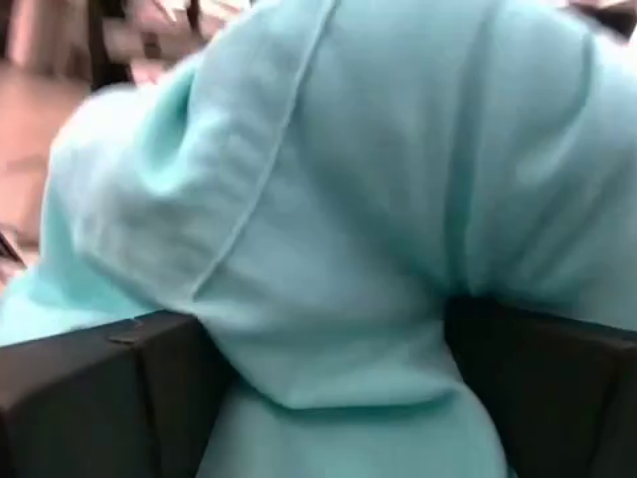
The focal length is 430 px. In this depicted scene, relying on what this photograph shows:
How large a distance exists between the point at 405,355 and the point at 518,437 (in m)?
0.026

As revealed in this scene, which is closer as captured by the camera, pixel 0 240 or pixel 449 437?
pixel 449 437

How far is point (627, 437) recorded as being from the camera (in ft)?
0.217

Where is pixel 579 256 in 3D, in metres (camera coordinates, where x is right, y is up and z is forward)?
(0.050, -0.003, 0.084)

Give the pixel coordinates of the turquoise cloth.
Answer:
(337, 397)

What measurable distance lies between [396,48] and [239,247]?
46 mm

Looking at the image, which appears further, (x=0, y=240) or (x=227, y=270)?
(x=0, y=240)

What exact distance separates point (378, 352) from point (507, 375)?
0.084 ft

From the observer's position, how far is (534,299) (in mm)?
90

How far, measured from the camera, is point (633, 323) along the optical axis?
0.082 metres

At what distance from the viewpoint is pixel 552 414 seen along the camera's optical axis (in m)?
0.077

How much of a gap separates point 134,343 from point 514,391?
70mm

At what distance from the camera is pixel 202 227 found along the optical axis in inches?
3.35

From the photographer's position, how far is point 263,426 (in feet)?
0.302

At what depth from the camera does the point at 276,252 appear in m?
0.085

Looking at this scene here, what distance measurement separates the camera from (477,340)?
9.3cm

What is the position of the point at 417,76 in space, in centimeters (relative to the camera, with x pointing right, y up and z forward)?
(1.7, 2.9, 7.7)
